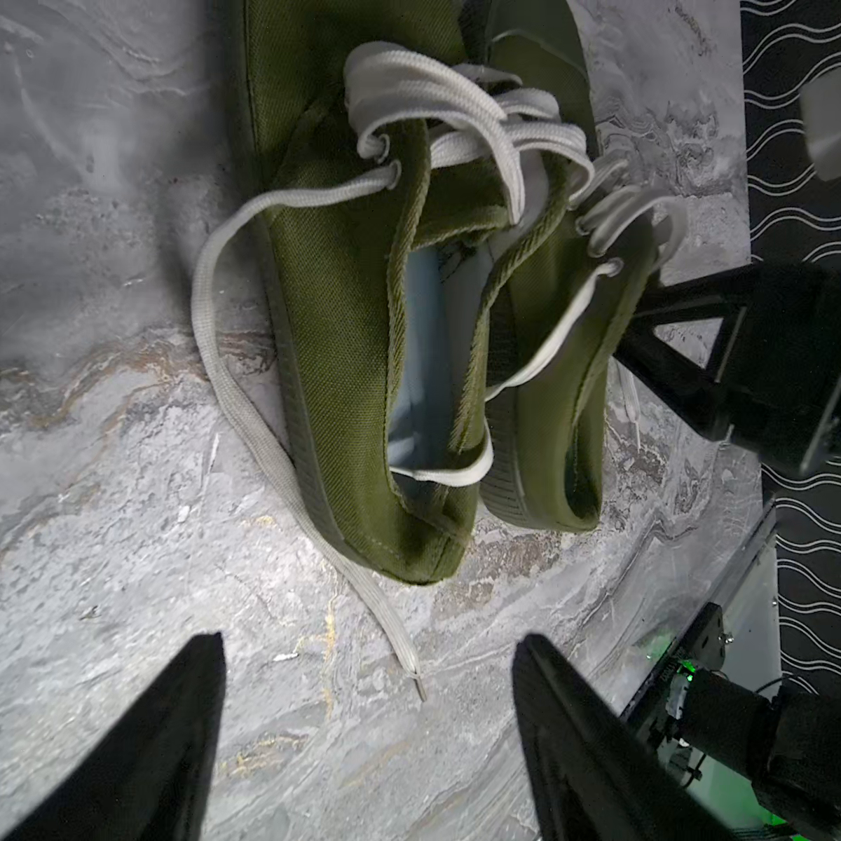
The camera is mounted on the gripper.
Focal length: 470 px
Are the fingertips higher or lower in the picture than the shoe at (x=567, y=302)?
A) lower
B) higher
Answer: A
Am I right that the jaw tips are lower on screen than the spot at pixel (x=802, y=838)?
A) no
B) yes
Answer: A
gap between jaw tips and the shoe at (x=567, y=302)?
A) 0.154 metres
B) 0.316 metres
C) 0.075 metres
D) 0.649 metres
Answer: A
